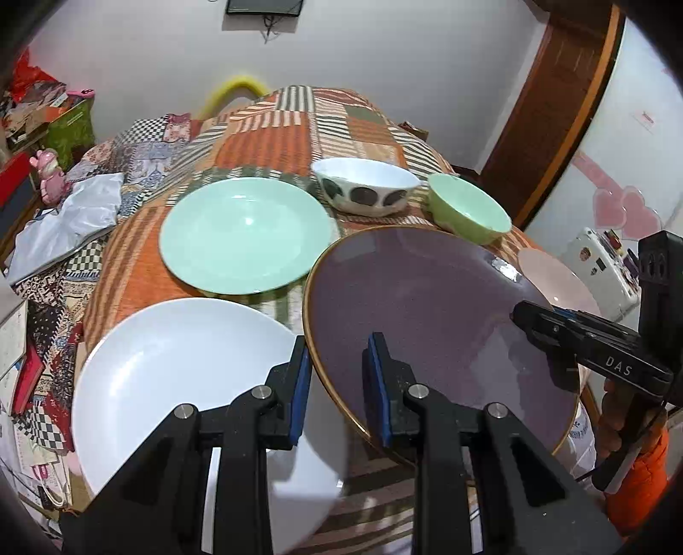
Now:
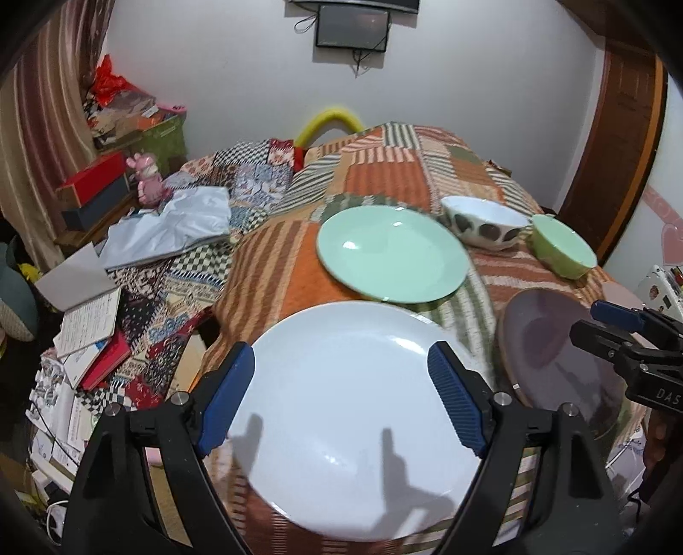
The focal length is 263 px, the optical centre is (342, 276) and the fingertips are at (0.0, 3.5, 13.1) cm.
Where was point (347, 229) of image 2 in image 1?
[198, 210]
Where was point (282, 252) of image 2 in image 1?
[130, 246]
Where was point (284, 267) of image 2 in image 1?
[127, 265]
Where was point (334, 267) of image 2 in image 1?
[170, 259]
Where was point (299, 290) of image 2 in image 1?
[136, 291]
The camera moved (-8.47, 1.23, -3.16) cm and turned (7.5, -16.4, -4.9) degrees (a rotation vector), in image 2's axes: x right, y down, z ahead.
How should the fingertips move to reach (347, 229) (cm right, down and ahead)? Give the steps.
Same point in image 1: (198, 210)
Lens distortion: too large to triangulate
Depth ≈ 34.1 cm
Right of the camera = (x − centre x) × depth ÷ focal length = (347 − 342) × 34.1 ÷ 263 = 0.6 cm
Down from the camera = (y − centre y) × depth ÷ focal length = (229 − 276) × 34.1 ÷ 263 = -6.1 cm
From the fingertips = (right, down, depth) − fingertips = (0.6, -6.1, 34.1) − (0.0, 3.5, 13.1) = (0.6, -9.6, 21.0) cm
Between the fingers? no
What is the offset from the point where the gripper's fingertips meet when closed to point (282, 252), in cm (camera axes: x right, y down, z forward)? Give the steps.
Same point in image 1: (130, 246)
Lens distortion: too large to triangulate
Depth ≈ 29.7 cm
Right of the camera ≈ -6.9 cm
Down from the camera ≈ -2.8 cm
From the fingertips = (right, down, depth) − fingertips = (-6.9, -2.8, 29.7) − (0.0, 3.5, 13.1) = (-6.9, -6.3, 16.6) cm
Between the fingers? no
